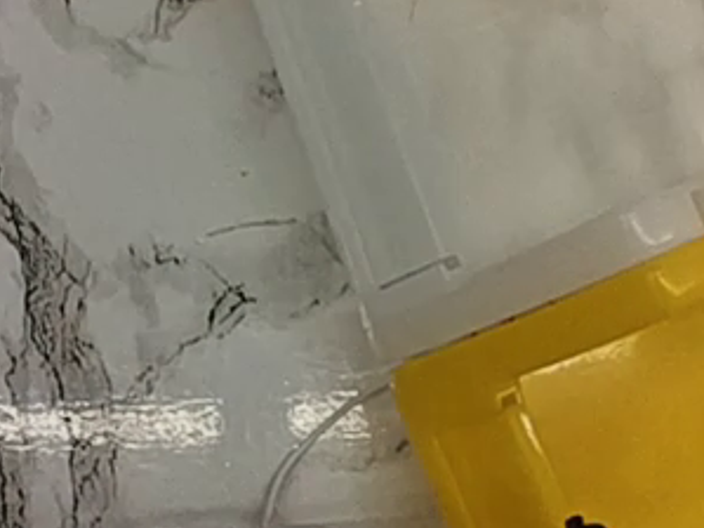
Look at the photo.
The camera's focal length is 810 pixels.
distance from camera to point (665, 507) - 7.9 in
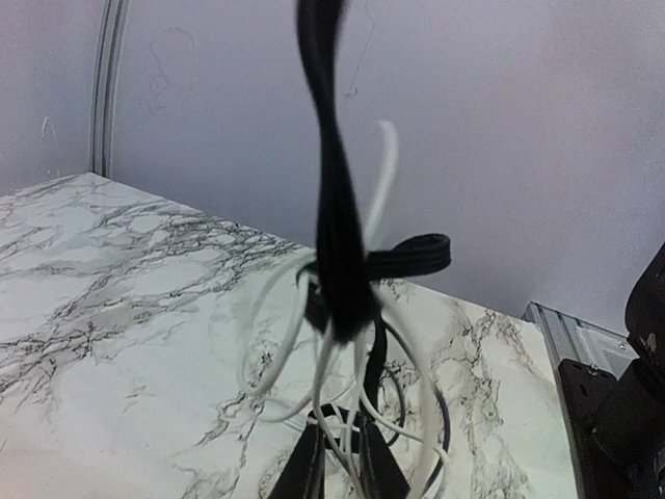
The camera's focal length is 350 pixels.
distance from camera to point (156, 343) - 8.0 in
